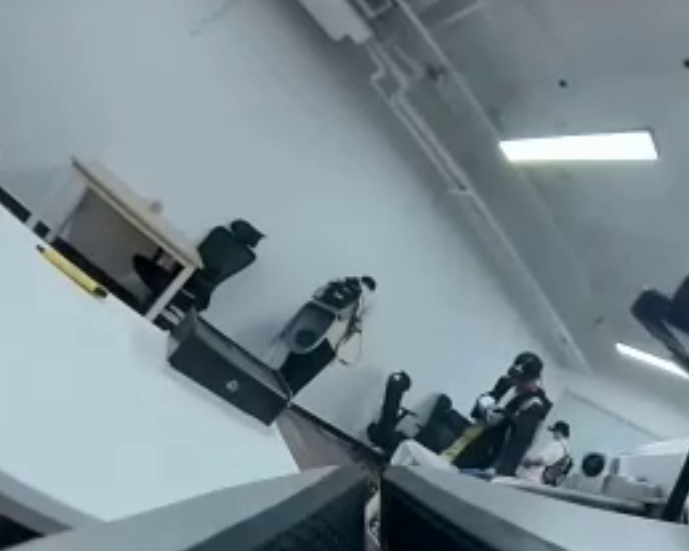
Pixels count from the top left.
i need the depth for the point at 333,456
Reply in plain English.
Seen from the camera, the point at 333,456 lies at a depth of 3.56m.
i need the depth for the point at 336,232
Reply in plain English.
Seen from the camera, the point at 336,232 lies at a depth of 3.79m.
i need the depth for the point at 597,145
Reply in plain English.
Seen from the camera, the point at 597,145 lies at a depth of 2.09m.
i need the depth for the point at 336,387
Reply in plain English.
Seen from the camera, the point at 336,387 lies at a depth of 4.14m.
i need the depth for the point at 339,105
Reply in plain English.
Seen from the camera, the point at 339,105 lies at a depth of 3.54m.
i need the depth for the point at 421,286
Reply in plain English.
Seen from the camera, the point at 421,286 lies at a depth of 4.32m.
